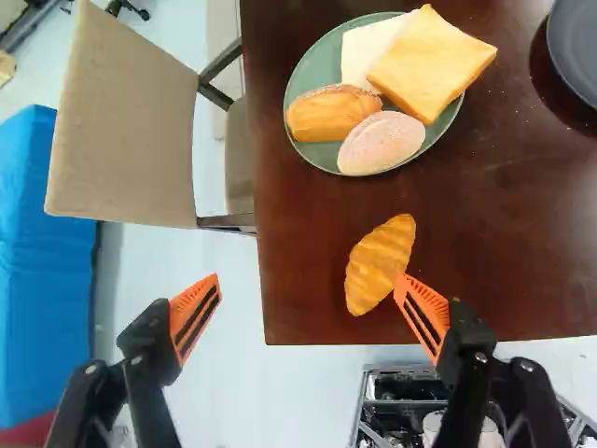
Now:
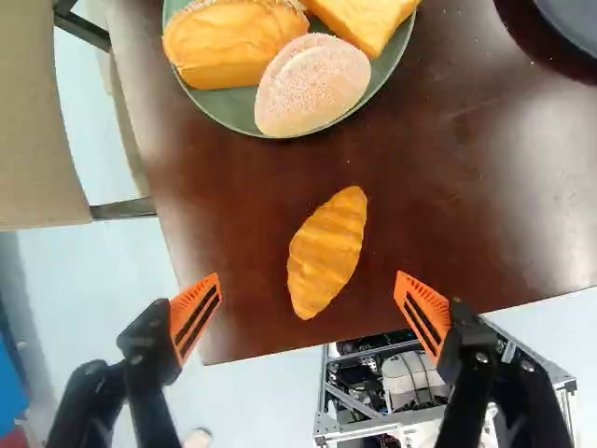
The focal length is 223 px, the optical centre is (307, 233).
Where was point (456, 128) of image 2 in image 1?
[498, 176]
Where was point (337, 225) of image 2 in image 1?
[389, 240]
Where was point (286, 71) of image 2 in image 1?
[364, 133]
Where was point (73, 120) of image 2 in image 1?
hidden
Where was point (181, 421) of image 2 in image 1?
[208, 435]
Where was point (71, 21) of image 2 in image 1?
[207, 88]
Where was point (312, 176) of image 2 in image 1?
[374, 205]
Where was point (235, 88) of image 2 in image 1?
[327, 142]
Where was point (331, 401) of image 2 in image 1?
[364, 441]
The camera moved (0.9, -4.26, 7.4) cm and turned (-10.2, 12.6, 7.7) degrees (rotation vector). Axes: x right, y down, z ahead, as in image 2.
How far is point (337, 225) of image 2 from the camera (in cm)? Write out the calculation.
In image 1: (389, 240)
Lens distortion: small
Without the rotation = (389, 240) rotated by (10.2, -12.6, -7.7) degrees = (335, 193)
Parallax in y = 193 - 225 = -32 px
Pixels from centre = 193 - 233 = -40 px
Depth = (focal length * move down - pixels from centre * move ahead) / parallax = (223 * (-4.26) - (-40) * 7.4) / (-32) = (-949.98 - (-296)) / (-32) = -653.98 / (-32) = 20.4 cm
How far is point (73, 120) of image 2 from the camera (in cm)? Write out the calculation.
In image 1: hidden, so can't triangulate
Estimated depth: about 108.4 cm
